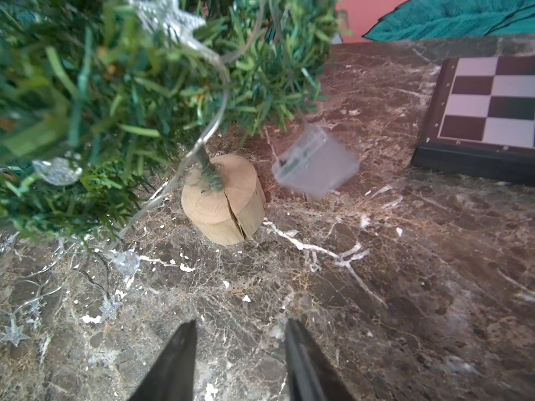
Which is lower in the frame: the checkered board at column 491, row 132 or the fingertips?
The fingertips.

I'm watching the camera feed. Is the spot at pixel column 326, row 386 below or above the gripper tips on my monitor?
Below.

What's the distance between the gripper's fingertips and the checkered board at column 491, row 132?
About 289 millimeters.

